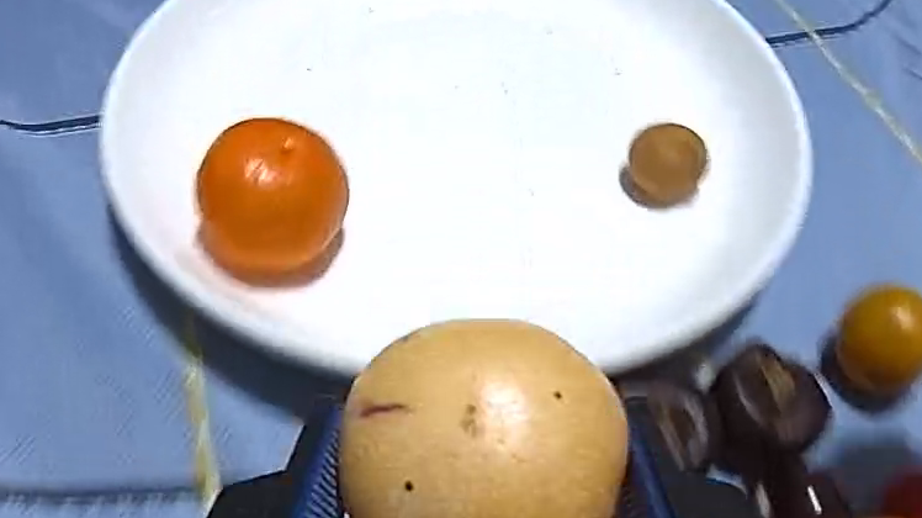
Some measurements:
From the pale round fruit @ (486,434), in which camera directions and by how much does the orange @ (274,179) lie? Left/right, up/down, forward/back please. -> left by 5.9 cm, up by 4.1 cm, forward by 11.6 cm
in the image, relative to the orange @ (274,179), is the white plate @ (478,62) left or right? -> right
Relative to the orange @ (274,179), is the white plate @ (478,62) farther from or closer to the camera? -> farther
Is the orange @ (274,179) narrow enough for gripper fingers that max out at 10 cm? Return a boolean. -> true
